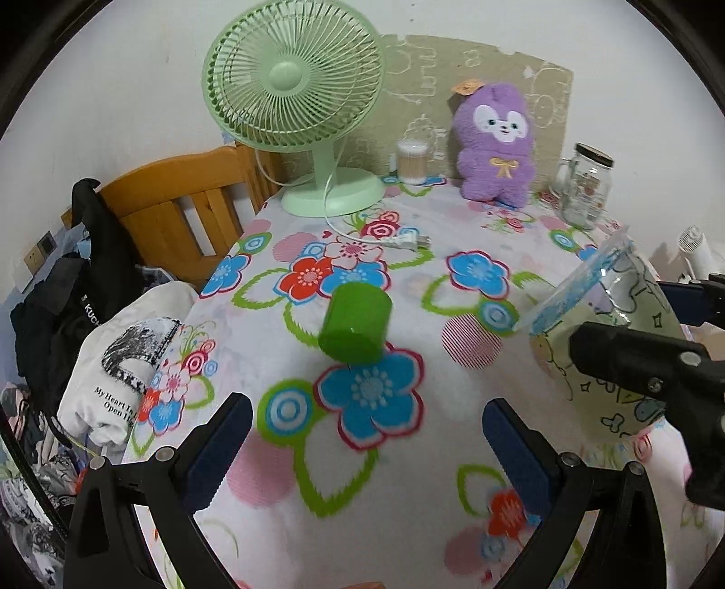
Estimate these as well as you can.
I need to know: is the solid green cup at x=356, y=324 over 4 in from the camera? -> Yes
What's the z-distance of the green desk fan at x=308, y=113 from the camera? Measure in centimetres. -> 24.8 cm
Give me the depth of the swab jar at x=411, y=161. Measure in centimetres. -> 42.3 cm
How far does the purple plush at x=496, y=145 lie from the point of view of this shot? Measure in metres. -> 0.333 m
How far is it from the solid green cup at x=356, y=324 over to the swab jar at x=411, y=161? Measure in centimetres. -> 36.7 cm
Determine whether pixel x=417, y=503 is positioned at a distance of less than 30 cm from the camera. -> Yes
